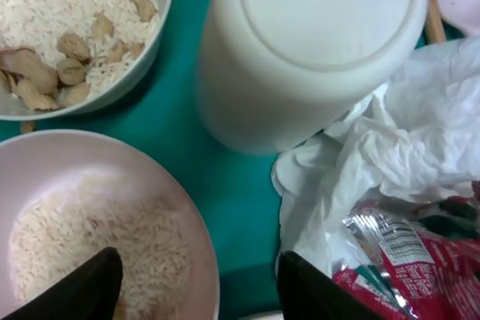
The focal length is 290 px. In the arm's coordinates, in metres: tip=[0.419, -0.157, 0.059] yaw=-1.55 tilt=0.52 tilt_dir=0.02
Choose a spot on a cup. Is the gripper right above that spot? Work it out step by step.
Cup: pixel (306, 61)
Where the gripper would land: (199, 231)
Error right in the image ≈ 0.027 m
Error up in the image ≈ 0.058 m
Image right, in the arm's axes = (cos(yaw), sin(yaw)) = (cos(-1.55), sin(-1.55)) = (0.021, -1.000)
Image up, in the arm's axes = (-sin(yaw), cos(yaw)) = (1.000, 0.021)
Move = error right × image right + error up × image up = 0.027 × (0.021, -1.000) + 0.058 × (1.000, 0.021) = (0.059, -0.026) m
Target = tip + move = (0.419, -0.157) + (0.059, -0.026) = (0.478, -0.183) m
Distance to move = √(0.059² + (-0.026)²) = 0.064 m
Lined up (within 0.02 m)? 0.064 ≥ 0.02, so no
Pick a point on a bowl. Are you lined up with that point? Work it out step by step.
Bowl: pixel (49, 178)
Where the gripper would land: (199, 231)
Error right in the image ≈ -0.070 m
Error up in the image ≈ 0.027 m
Image right, in the arm's axes = (cos(yaw), sin(yaw)) = (cos(-1.55), sin(-1.55)) = (0.021, -1.000)
Image up, in the arm's axes = (-sin(yaw), cos(yaw)) = (1.000, 0.021)
Move = error right × image right + error up × image up = -0.070 × (0.021, -1.000) + 0.027 × (1.000, 0.021) = (0.026, 0.071) m
Target = tip + move = (0.419, -0.157) + (0.026, 0.071) = (0.445, -0.086) m
Distance to move = √(0.026² + 0.071²) = 0.076 m
Lined up (within 0.02 m)? 0.076 ≥ 0.02, so no
